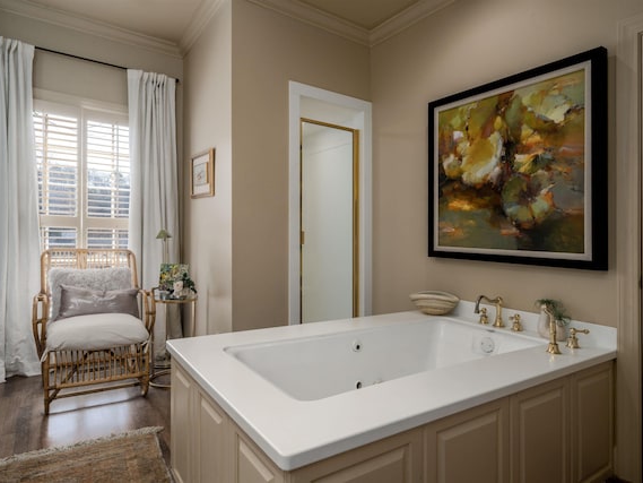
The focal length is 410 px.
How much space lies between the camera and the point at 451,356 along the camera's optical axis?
249 centimetres

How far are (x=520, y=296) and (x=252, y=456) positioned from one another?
5.96 feet

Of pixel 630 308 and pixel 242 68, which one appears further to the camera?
pixel 242 68

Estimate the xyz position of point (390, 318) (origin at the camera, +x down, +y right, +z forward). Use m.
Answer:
(0.48, 0.43, 2.57)

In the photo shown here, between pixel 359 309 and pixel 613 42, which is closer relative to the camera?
pixel 613 42

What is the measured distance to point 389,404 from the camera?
4.14 ft

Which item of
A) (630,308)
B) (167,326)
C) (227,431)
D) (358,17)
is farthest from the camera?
(167,326)

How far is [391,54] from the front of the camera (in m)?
3.25

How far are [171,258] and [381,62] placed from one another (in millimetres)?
2530

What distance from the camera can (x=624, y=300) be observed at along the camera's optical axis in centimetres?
191

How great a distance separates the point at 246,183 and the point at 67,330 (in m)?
1.51

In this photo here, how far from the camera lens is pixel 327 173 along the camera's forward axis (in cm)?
376

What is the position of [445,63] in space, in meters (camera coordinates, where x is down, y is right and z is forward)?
(-1.21, 0.85, 2.78)

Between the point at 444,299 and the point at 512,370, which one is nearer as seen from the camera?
the point at 512,370

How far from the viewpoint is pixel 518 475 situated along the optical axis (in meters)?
1.48

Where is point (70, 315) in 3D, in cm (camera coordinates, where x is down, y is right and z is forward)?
(52, -179, 295)

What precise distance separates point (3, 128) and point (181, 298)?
73.3 inches

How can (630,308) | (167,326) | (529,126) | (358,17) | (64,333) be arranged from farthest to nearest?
(167,326)
(358,17)
(64,333)
(529,126)
(630,308)

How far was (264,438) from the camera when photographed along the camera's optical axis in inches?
41.7

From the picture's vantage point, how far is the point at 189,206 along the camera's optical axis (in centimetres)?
378

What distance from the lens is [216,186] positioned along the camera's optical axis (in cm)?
314

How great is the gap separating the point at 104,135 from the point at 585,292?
3835mm

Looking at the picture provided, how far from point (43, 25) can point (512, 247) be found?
3920mm
